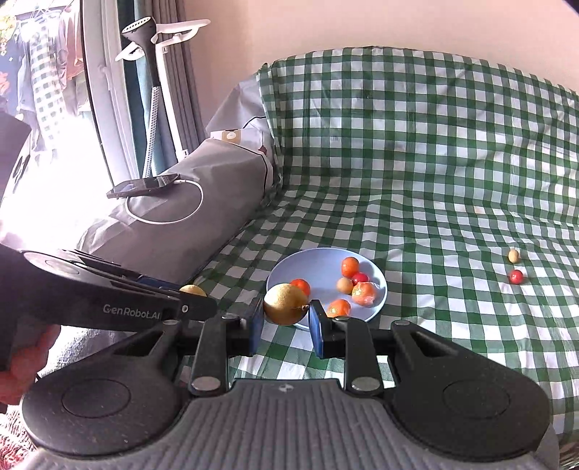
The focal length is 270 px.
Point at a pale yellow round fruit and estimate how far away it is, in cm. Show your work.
Location: (285, 304)
Edge pixels: (286, 283), (286, 325)
Span in the image = 325 − 283 = 42 px
Actual span ≈ 2.2 cm
Distance = focal length × actual span ÷ span in the image = 270 × 2.2 ÷ 42 = 14.1 cm
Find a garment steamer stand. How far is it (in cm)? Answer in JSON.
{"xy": [156, 90], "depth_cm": 69.0}
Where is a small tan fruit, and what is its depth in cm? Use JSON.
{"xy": [512, 256], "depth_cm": 41.7}
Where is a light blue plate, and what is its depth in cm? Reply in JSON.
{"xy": [315, 263], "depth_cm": 48.4}
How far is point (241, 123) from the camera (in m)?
0.792
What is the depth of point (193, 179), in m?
0.503
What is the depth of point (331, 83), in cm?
64.7
